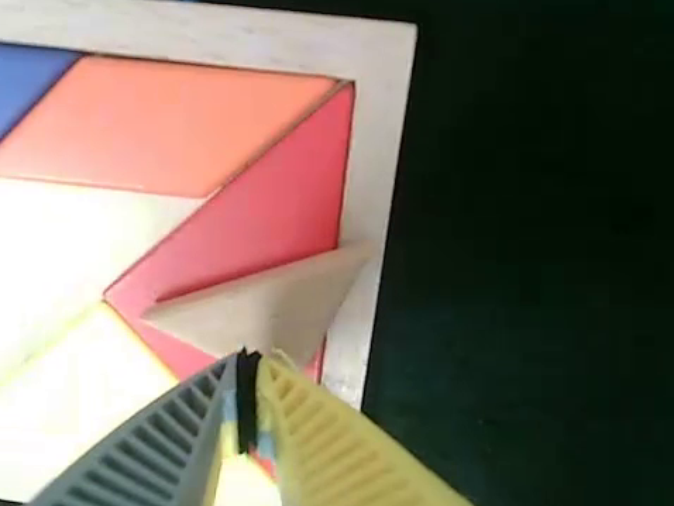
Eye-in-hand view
(1) How far apart, point to point, are the spot at pixel (451,382) and the pale triangle located at (272,306)? (in mm)
Solution: 45
(2) Next, the distance between the spot at pixel (110,17) and the tray located at (385,158). (in mm)
Solution: 58
(3) i need the depth for the spot at pixel (309,436)
(in mm)
Solution: 102
(4) What is the range offset of the spot at pixel (451,382) behind the tray located at (385,158)? (in mm)
Solution: 21
